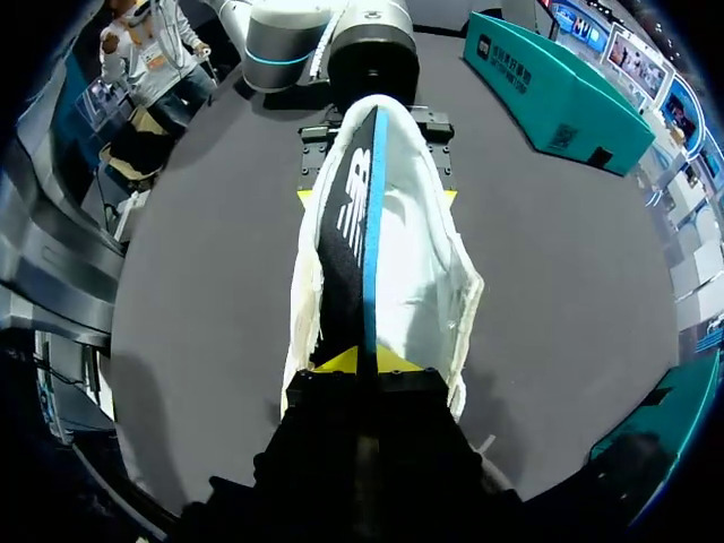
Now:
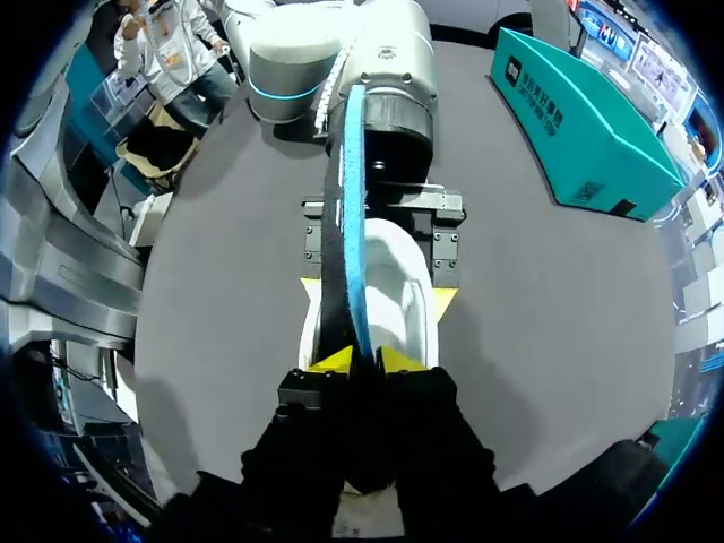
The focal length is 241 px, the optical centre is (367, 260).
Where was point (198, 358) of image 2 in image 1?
[180, 316]
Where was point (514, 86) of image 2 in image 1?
[486, 60]
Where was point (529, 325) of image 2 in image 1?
[532, 248]
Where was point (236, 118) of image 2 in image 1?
[225, 99]
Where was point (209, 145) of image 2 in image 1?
[198, 123]
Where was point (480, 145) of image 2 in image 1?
[458, 106]
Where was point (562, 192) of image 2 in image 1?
[539, 141]
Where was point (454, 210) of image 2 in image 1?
[442, 124]
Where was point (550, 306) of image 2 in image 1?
[547, 232]
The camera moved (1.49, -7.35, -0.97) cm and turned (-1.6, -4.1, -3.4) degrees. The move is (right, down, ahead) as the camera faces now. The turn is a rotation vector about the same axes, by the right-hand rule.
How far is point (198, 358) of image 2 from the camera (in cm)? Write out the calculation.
Same point in image 1: (180, 316)
Lens distortion: too large to triangulate
Depth ≈ 21.6 cm
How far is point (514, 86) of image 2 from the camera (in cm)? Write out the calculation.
Same point in image 1: (486, 60)
Lens distortion: too large to triangulate
Depth ≈ 28.6 cm
